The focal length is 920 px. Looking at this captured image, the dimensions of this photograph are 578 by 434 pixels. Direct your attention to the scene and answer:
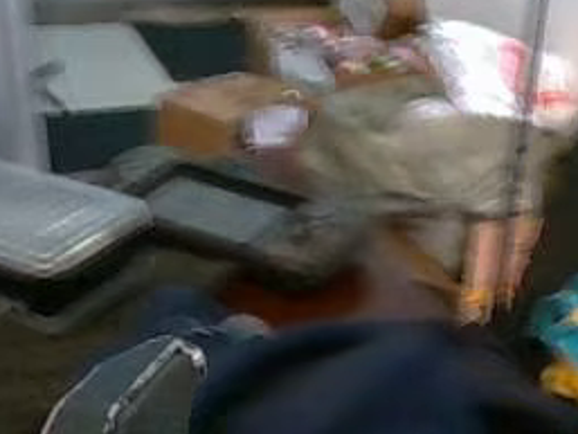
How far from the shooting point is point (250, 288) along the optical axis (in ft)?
1.835

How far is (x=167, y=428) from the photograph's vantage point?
10.0 centimetres

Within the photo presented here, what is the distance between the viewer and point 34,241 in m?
0.519

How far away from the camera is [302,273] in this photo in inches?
21.66
